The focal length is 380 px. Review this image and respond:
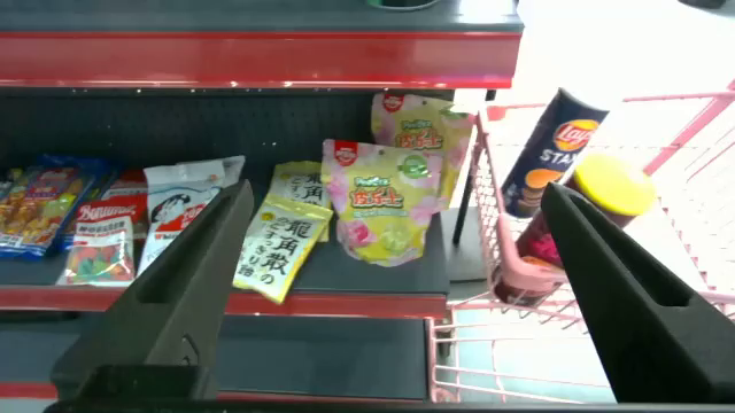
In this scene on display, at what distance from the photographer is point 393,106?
0.62 m

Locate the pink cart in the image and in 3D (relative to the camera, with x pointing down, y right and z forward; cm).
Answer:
[504,327], at (33.0, 39.0, 108.1)

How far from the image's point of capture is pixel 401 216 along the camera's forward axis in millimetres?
560

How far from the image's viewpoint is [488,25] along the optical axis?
0.28 meters

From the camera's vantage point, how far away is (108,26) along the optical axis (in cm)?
28.8

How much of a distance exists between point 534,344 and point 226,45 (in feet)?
3.55

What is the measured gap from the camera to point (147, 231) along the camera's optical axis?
2.160 feet

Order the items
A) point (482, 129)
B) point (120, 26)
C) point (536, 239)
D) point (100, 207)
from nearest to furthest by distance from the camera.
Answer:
point (120, 26) → point (536, 239) → point (482, 129) → point (100, 207)

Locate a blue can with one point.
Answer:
(556, 145)

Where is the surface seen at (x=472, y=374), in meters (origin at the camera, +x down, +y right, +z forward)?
(0.431, 0.278, 1.006)

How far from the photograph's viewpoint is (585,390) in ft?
3.25

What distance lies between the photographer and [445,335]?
1000mm

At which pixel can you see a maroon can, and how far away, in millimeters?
[616,184], 327 millimeters

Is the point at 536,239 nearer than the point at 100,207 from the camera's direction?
Yes

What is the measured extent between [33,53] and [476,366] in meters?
1.06

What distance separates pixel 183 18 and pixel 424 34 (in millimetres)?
183

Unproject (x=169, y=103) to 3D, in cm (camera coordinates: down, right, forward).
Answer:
(-19.3, -35.5, 68.5)

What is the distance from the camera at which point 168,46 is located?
0.28 metres

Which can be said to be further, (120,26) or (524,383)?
(524,383)

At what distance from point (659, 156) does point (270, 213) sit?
2.231 feet
